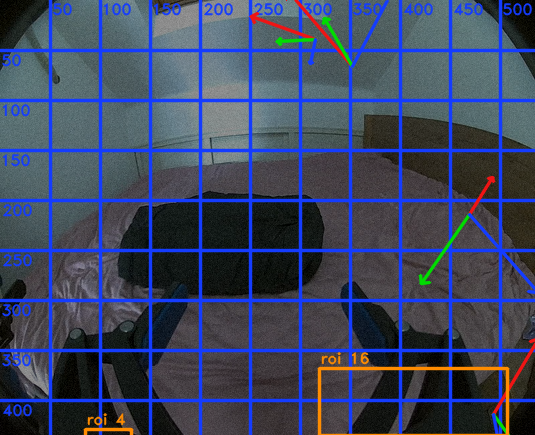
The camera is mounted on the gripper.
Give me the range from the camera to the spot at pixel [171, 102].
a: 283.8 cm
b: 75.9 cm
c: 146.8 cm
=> c
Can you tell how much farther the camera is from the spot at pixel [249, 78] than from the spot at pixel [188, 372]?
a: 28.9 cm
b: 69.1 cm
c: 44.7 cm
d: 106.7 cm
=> d
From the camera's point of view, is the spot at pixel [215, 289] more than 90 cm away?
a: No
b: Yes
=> a
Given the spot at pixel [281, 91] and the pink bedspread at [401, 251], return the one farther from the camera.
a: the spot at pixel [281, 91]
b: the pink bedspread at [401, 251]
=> a
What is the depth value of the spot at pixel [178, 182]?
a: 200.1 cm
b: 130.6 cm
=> b
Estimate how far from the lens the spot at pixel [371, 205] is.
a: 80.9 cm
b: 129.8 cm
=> a
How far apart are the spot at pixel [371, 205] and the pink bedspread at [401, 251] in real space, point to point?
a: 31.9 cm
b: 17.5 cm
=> a
